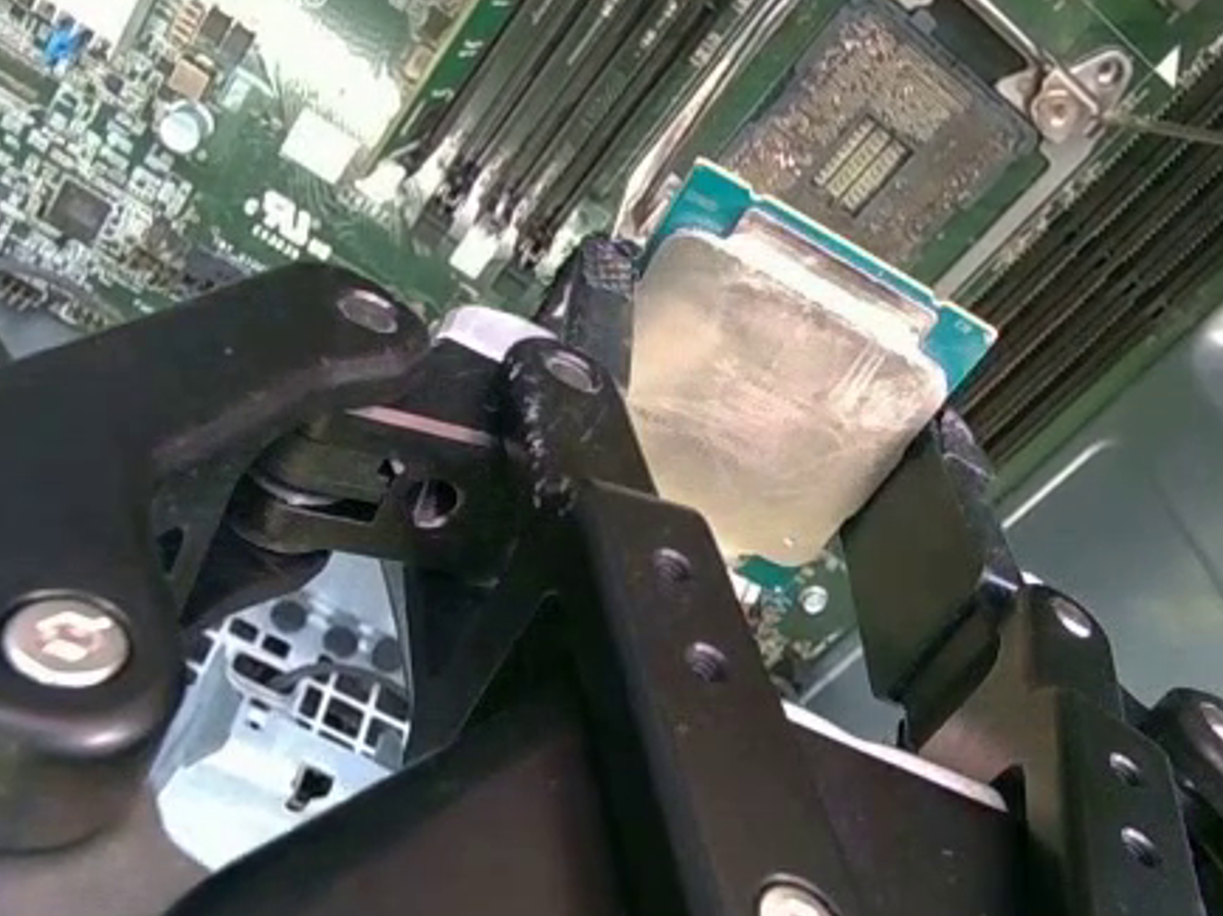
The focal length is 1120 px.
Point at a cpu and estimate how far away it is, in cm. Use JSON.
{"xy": [781, 418], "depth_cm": 14.6}
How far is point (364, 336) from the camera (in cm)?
10.1
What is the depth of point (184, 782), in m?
0.230
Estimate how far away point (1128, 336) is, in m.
0.265
